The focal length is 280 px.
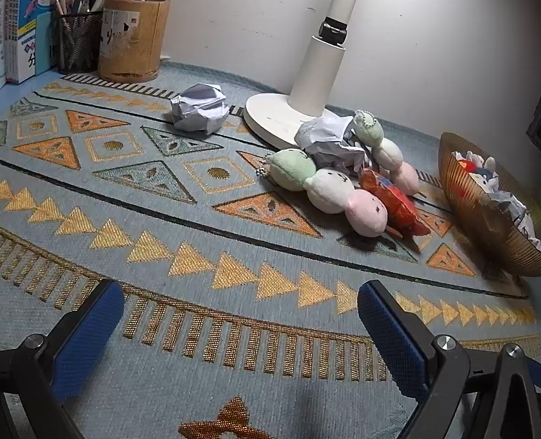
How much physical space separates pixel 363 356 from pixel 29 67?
1.681 ft

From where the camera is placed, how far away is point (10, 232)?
4.89 inches

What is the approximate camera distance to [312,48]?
0.968 feet

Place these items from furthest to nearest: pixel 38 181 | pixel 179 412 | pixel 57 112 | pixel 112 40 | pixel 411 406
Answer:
pixel 112 40 → pixel 57 112 → pixel 38 181 → pixel 411 406 → pixel 179 412

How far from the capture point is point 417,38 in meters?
0.322

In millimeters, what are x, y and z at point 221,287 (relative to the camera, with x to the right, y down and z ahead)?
(-28, 40, 159)

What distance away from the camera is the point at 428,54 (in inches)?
13.23

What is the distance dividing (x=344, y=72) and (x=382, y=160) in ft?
0.575

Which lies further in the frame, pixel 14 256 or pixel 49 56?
pixel 49 56

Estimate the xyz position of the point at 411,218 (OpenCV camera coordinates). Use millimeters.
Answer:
(126, 1, 230)

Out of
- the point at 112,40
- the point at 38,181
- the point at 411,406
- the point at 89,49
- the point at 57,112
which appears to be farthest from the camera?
the point at 89,49

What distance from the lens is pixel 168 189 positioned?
7.90 inches

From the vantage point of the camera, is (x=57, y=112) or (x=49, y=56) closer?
(x=57, y=112)

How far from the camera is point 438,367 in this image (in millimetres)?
63

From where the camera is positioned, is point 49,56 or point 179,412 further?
point 49,56

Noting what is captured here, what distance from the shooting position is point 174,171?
0.714 feet

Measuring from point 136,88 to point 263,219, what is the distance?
10.16 inches

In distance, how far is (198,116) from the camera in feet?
0.793

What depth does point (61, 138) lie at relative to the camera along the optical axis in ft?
0.657

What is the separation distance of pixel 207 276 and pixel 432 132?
454 millimetres

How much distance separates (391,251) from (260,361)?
15.3 centimetres

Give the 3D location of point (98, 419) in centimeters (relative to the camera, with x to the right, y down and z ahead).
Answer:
(-7.2, 9.2, 8.5)

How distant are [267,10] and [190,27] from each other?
0.118 m
